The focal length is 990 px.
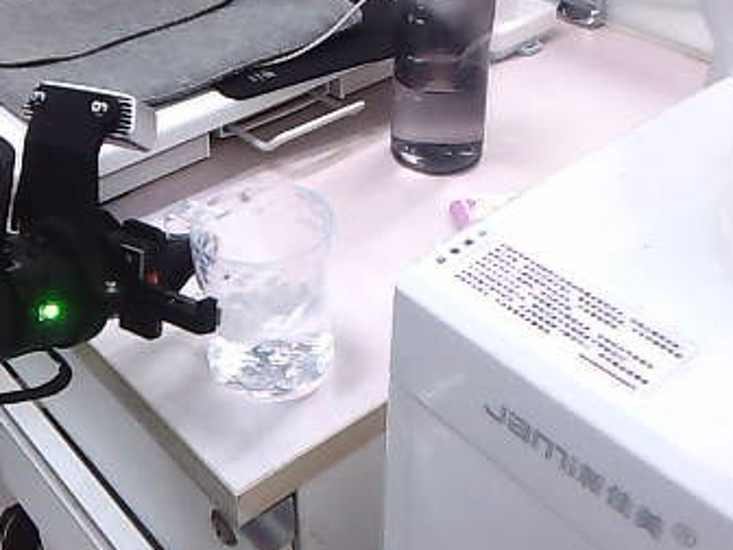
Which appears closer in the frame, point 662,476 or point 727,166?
point 662,476

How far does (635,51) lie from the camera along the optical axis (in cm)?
91.1

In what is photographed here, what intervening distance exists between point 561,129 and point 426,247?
19.7 cm

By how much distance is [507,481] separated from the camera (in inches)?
12.06

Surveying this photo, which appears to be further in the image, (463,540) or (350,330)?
(350,330)

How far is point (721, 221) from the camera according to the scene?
13.00 inches

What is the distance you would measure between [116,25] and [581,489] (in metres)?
0.608

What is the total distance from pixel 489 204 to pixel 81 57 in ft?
1.063

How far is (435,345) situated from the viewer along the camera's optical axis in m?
0.310

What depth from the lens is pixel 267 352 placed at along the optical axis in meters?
0.520

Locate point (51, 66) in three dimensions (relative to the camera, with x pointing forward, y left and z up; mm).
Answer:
(719, 234, 155)

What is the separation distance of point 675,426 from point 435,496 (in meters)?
0.104

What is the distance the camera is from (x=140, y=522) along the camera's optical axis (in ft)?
2.345

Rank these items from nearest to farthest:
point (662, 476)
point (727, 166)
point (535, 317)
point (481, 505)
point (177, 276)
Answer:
point (662, 476), point (535, 317), point (481, 505), point (727, 166), point (177, 276)

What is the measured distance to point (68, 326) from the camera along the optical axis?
0.469 meters

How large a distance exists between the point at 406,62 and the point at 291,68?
94 millimetres

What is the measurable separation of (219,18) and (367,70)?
12.8 centimetres

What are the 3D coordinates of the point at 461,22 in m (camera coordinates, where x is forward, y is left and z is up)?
(0.670, -0.064, 0.171)

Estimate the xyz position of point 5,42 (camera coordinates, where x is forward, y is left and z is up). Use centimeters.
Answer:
(74.1, 27.7, 17.8)

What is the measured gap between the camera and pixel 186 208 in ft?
2.286

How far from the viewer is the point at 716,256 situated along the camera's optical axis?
1.036 feet

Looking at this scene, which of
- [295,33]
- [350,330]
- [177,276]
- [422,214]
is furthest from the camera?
[295,33]

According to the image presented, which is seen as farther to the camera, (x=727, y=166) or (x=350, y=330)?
(x=350, y=330)
